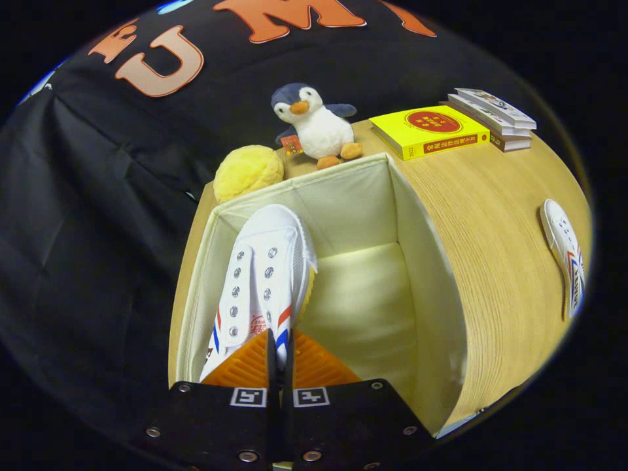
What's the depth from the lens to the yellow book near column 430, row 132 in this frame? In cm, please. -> Approximately 37.0cm.
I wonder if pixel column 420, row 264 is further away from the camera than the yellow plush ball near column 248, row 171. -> No
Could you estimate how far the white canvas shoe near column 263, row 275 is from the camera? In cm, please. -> 15.3cm, roughly.
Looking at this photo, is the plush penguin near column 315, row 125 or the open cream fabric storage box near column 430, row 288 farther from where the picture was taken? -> The plush penguin is the farther one.
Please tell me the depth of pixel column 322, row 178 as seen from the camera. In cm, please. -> It's about 20.0cm away.
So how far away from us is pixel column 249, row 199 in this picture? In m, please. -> Looks like 0.223m.
